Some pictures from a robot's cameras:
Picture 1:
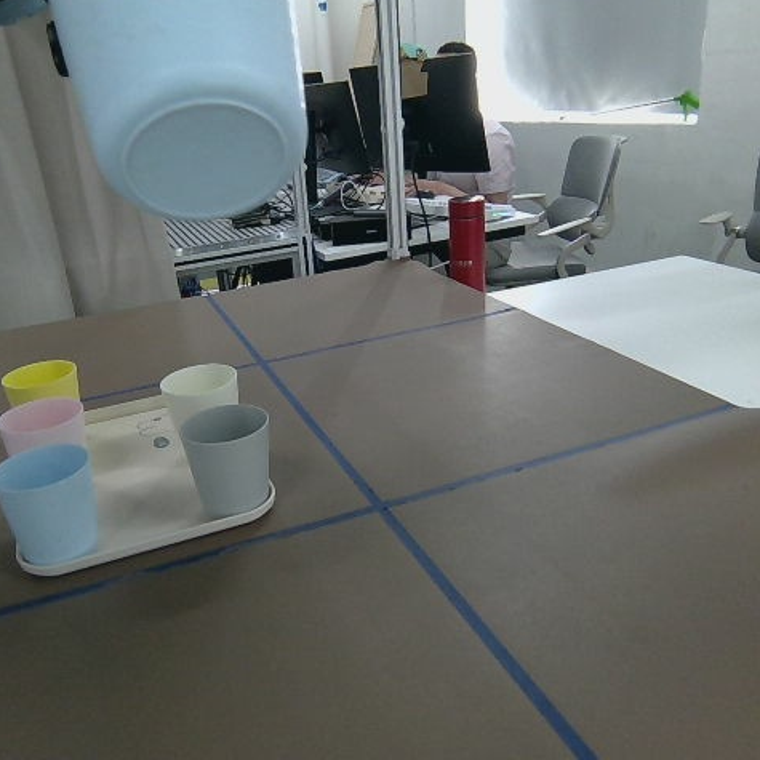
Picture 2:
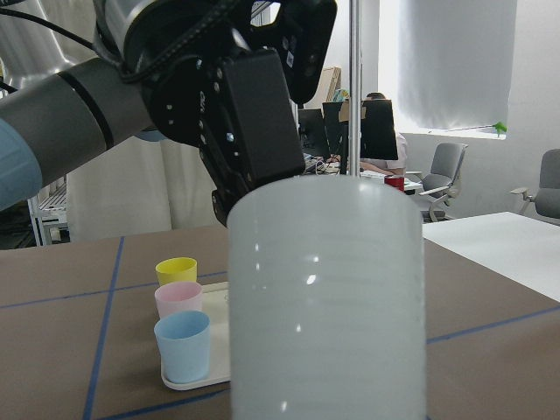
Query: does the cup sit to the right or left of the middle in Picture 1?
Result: left
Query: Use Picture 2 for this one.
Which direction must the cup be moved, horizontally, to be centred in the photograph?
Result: right
